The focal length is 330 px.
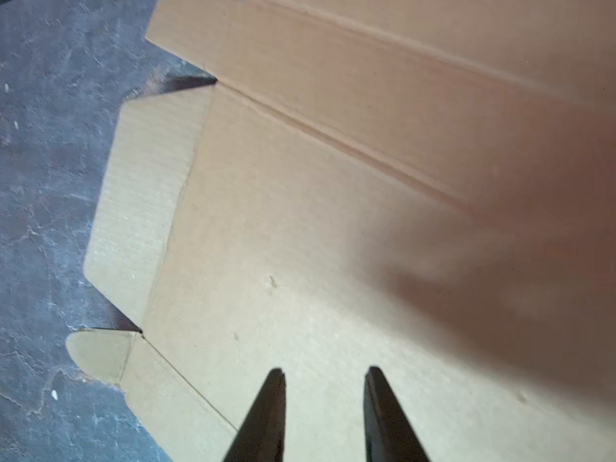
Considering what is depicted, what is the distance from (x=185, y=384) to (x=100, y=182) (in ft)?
0.408

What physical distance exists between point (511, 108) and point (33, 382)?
0.344 m

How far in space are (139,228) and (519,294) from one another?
0.190m

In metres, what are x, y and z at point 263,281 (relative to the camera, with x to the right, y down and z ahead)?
(-0.021, 0.021, 0.161)

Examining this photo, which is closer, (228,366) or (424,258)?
(424,258)

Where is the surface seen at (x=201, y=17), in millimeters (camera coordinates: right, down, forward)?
(-55, -103, 163)

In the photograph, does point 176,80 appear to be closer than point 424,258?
No

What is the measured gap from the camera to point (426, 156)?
0.123 metres

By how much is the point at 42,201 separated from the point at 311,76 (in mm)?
217

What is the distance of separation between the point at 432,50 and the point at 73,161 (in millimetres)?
227

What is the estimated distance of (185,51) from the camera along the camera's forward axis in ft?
0.558

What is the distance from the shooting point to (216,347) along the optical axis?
17.9 cm

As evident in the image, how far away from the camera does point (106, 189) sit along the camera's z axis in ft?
0.683

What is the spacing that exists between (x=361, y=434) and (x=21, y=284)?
0.265 m

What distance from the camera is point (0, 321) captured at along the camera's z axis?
0.917 feet

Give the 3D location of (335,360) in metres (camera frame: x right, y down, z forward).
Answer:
(0.012, 0.051, 0.149)

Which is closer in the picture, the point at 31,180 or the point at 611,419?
the point at 611,419

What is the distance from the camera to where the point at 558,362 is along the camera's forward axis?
0.370 ft

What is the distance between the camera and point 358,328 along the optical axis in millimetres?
143

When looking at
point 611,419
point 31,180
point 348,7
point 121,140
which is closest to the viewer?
point 611,419

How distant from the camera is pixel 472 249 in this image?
12.0cm

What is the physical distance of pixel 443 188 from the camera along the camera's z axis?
0.122 meters

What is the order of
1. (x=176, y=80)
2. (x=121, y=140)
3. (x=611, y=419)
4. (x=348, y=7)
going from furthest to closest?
1. (x=121, y=140)
2. (x=176, y=80)
3. (x=348, y=7)
4. (x=611, y=419)
